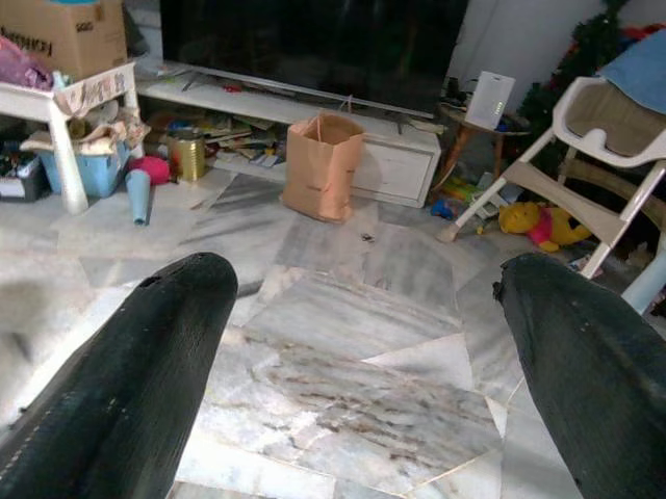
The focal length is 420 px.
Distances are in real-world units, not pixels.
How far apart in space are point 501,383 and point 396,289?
0.41 meters

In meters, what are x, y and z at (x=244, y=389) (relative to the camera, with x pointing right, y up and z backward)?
(-0.208, -0.338, -0.981)

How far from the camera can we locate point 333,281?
1341mm

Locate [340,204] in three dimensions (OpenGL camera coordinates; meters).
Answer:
(0.027, 0.149, -1.610)

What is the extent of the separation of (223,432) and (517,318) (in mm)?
926

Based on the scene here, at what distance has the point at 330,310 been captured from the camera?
1.24 metres

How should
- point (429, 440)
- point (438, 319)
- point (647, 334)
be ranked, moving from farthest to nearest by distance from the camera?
point (438, 319) → point (429, 440) → point (647, 334)

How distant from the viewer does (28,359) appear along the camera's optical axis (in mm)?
955

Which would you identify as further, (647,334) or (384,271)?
(384,271)

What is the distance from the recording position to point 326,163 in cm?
144.6

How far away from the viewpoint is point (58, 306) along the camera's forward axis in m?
1.09

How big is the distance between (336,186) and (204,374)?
147.3 centimetres

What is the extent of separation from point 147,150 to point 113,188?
10.81 inches

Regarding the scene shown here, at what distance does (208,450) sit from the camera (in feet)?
2.81

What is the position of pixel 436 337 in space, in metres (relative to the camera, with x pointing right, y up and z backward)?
(0.295, -0.270, -1.218)

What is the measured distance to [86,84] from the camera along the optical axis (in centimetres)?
132.5

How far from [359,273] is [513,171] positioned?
669 mm

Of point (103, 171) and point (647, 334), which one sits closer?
point (647, 334)

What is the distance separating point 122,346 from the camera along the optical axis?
62 mm

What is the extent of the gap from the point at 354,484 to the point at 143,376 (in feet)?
3.02

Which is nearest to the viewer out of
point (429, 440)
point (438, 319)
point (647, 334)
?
point (647, 334)

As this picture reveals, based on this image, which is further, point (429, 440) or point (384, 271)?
point (384, 271)

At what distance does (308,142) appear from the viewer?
1.42 m
